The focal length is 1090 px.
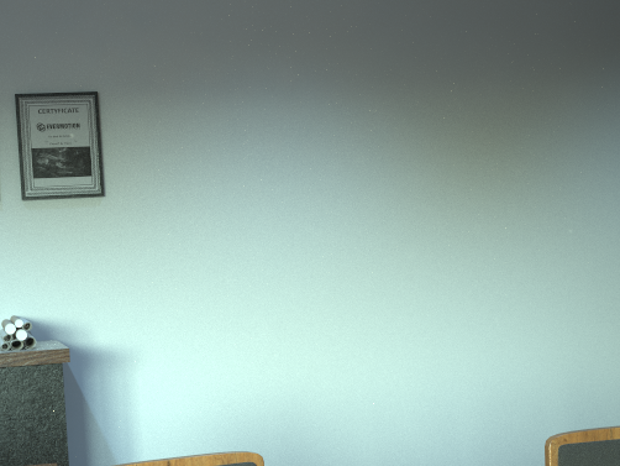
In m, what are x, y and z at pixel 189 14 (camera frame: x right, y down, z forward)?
(-0.57, -1.03, 5.22)

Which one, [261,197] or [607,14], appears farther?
[607,14]

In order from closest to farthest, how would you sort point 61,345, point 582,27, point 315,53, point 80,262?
point 61,345
point 80,262
point 315,53
point 582,27

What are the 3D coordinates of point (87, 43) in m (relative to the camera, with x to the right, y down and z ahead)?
(-1.03, -0.88, 5.08)

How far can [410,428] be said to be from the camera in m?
5.46

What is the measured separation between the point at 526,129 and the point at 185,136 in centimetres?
175

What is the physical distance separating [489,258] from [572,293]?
1.59 ft

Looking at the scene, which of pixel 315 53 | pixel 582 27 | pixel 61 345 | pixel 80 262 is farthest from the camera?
pixel 582 27

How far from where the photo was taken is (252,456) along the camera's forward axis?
7.48 ft

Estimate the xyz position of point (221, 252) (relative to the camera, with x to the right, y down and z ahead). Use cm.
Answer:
(-42, 9, 522)

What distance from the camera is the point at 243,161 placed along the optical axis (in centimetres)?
527

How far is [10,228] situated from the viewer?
493cm

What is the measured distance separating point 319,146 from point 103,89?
1.08 metres

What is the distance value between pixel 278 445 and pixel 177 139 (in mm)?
1548

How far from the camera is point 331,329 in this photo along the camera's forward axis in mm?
5365

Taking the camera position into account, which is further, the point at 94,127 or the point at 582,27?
the point at 582,27

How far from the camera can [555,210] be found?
574cm

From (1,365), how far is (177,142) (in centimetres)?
150

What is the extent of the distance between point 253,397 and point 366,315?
69cm

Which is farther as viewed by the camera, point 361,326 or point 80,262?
point 361,326

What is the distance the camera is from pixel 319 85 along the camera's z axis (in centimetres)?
540

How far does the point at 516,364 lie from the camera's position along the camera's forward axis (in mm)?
5644

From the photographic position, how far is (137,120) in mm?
5129
